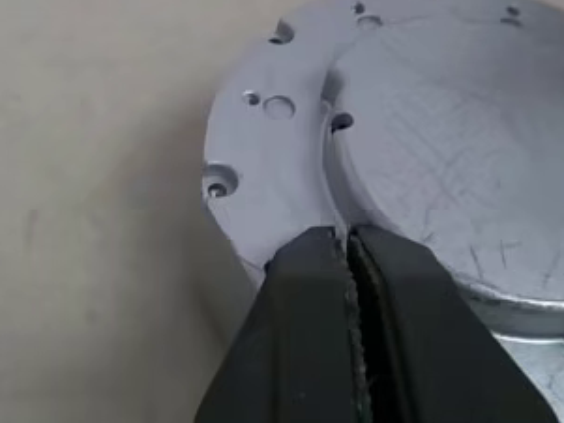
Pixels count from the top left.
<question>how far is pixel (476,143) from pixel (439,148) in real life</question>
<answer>~0.007 meters</answer>
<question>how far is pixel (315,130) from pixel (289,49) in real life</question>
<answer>~0.019 meters</answer>
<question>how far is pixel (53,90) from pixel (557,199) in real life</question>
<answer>~0.095 meters</answer>
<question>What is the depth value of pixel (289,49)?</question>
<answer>0.130 meters, roughly.</answer>
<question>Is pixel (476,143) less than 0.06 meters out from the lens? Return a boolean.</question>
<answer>False</answer>
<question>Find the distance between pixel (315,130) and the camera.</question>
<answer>0.120 meters, roughly.</answer>
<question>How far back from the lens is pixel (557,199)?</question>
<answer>Roughly 0.114 meters from the viewpoint.</answer>
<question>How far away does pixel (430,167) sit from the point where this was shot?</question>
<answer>I'd say 0.113 meters.</answer>
